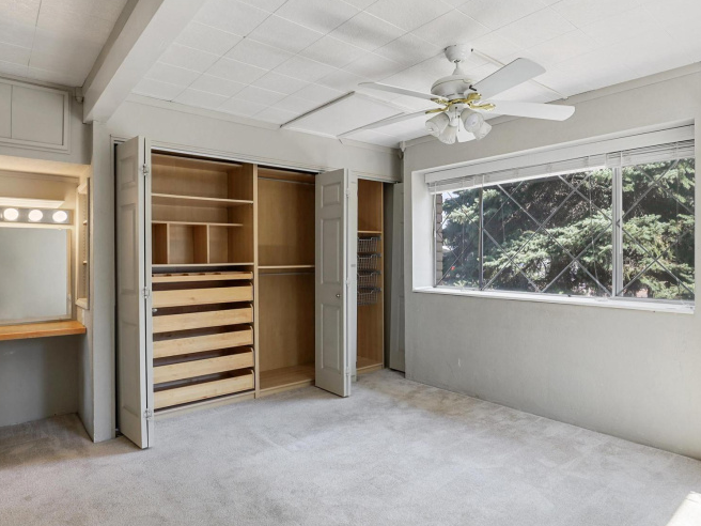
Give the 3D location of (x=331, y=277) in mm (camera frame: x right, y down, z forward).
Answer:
(-158, 131, 4368)

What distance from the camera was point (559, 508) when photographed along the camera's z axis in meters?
2.32

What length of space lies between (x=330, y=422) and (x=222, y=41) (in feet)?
8.73

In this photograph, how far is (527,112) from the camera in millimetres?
2523

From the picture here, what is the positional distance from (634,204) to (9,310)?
475 cm

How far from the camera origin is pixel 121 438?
3.52m

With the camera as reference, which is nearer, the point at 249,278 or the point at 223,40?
the point at 223,40

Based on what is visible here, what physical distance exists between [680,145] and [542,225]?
3.80 feet

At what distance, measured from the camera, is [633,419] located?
3075 millimetres

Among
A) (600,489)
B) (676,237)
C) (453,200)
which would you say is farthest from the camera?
(453,200)

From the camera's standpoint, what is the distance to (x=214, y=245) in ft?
14.8

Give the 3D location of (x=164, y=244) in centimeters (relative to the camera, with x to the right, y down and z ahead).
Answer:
(-151, -15, 405)

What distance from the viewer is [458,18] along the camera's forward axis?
90.8 inches

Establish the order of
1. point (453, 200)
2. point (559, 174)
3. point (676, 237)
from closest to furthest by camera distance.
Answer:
point (676, 237) → point (559, 174) → point (453, 200)

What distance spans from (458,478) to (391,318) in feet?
8.58

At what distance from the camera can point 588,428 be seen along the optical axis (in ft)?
10.9

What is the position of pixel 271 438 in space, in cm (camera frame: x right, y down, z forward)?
(-53, 122, 336)

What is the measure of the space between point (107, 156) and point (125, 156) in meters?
0.21

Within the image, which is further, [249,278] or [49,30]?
[249,278]

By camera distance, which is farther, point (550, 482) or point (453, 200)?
point (453, 200)

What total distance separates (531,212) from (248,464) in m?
2.90

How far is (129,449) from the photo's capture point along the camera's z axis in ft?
10.8

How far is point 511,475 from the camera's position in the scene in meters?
2.68
